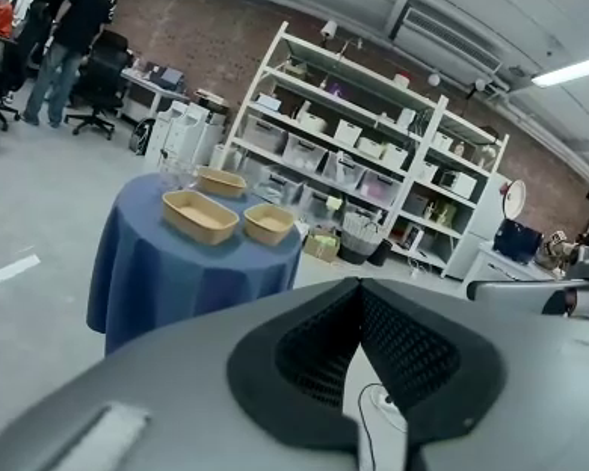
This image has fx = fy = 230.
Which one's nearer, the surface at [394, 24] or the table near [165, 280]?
table near [165, 280]
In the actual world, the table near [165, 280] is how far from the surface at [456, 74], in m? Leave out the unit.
3.43
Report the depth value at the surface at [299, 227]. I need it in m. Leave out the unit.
2.20
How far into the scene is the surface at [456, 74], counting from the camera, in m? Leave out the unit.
1.93
